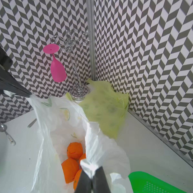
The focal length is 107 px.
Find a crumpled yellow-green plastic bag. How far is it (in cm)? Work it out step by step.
Pixel: (105, 110)
Edge pixels: (84, 96), (125, 118)
Apparent span = sqrt((125 - 84)^2 + (118 - 96)^2) = 47 px
True span ≈ 27.6 cm
Depth = focal length * true span / apparent span = 107 * 27.6 / 47 = 62.8 cm
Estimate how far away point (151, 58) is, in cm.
40.5
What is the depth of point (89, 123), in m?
0.14
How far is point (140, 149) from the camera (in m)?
0.50
